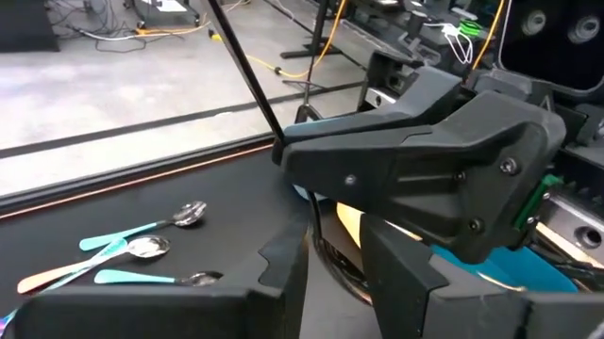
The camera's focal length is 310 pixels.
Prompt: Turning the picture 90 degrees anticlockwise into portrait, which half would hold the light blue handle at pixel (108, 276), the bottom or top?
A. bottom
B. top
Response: A

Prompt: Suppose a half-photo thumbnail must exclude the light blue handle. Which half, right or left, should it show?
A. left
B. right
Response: B

